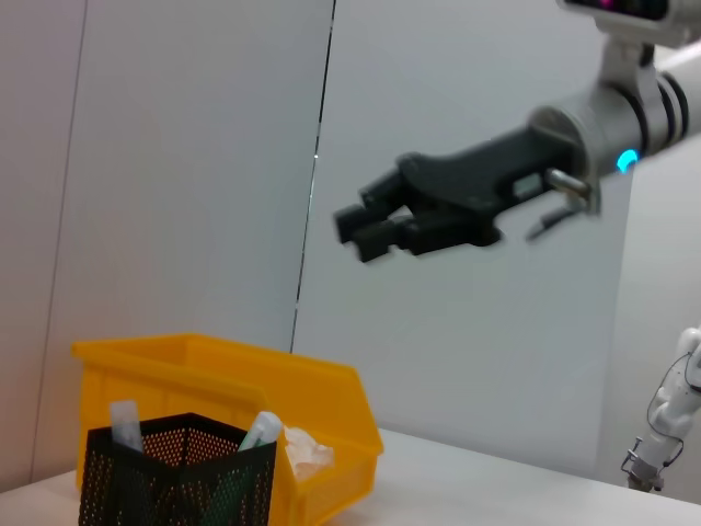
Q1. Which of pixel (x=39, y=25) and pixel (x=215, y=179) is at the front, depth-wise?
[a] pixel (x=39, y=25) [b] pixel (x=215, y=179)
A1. [a] pixel (x=39, y=25)

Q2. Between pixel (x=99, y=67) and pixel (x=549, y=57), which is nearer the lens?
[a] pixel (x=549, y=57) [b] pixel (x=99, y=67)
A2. [b] pixel (x=99, y=67)

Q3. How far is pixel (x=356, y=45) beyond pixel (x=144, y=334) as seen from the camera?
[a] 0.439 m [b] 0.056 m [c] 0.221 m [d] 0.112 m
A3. [c] 0.221 m

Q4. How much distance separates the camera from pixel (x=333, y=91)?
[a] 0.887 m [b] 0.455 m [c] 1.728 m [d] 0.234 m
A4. [a] 0.887 m

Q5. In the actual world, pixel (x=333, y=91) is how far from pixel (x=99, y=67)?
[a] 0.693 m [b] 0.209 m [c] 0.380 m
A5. [c] 0.380 m

